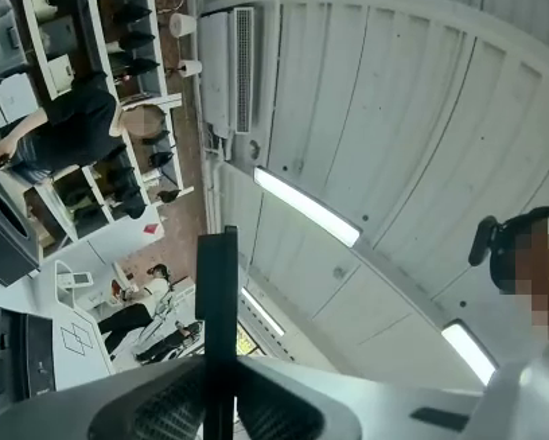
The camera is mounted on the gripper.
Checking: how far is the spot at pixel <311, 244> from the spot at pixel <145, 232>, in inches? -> About 85.3 inches.
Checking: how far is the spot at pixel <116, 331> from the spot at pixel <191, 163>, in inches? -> About 107.2 inches.
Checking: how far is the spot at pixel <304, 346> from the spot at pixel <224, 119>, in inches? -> About 168.1 inches.
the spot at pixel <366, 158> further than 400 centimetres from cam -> No.
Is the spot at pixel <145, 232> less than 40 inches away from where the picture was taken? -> No.
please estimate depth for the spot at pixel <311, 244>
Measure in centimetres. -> About 276.0 centimetres.
